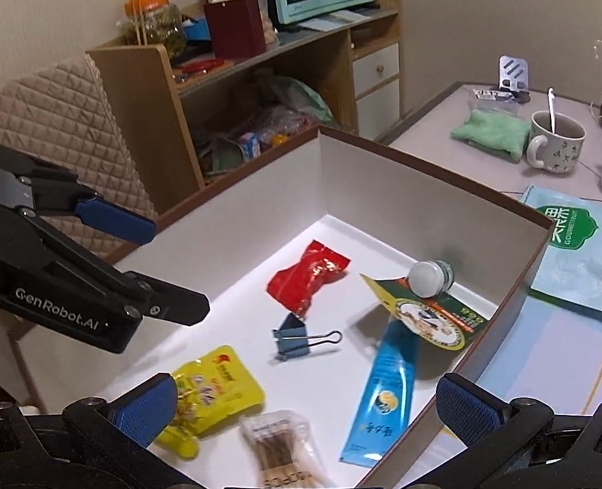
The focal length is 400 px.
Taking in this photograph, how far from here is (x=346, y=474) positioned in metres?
0.26

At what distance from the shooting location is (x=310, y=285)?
0.38m

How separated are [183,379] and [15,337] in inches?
5.67

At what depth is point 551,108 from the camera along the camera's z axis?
507 millimetres

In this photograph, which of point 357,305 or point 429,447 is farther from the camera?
point 357,305

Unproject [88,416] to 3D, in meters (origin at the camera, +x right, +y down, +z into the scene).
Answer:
(-0.047, 0.037, 0.076)

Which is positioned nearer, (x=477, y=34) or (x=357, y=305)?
(x=357, y=305)

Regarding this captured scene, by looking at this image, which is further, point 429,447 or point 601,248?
point 601,248

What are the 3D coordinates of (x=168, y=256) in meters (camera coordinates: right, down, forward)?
(-0.112, 0.009, 0.333)

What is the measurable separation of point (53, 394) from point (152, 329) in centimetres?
11.5

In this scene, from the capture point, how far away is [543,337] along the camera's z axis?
0.32 meters

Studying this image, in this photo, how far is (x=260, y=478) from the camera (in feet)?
0.83

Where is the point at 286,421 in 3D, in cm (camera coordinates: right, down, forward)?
(-1.0, 12.0, 26.2)

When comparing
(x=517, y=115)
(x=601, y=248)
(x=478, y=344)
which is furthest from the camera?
(x=517, y=115)

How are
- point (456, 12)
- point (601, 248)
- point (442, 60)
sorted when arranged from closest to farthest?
point (601, 248), point (456, 12), point (442, 60)

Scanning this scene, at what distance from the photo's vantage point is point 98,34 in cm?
87.5

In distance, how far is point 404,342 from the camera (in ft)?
1.02

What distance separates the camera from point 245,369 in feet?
1.09

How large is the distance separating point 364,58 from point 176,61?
576 millimetres

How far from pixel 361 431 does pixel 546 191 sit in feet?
1.29

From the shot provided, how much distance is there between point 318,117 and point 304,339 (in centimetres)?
97.0

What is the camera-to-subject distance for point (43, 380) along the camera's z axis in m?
0.26

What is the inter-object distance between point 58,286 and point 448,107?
704 millimetres
